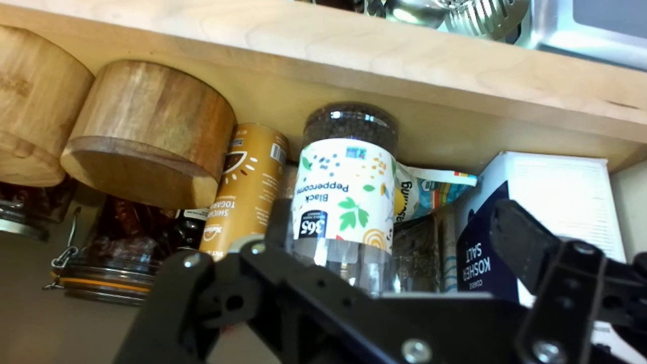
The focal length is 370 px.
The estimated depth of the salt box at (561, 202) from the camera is 0.256 m.
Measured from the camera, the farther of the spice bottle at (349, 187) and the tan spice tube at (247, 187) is the tan spice tube.
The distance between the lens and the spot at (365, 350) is 0.072 m.
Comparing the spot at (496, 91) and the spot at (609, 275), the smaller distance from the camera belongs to the spot at (609, 275).
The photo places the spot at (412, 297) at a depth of 0.097 m.
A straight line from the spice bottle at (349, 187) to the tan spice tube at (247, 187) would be 0.083 m long.
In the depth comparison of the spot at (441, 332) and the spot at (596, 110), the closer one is the spot at (441, 332).
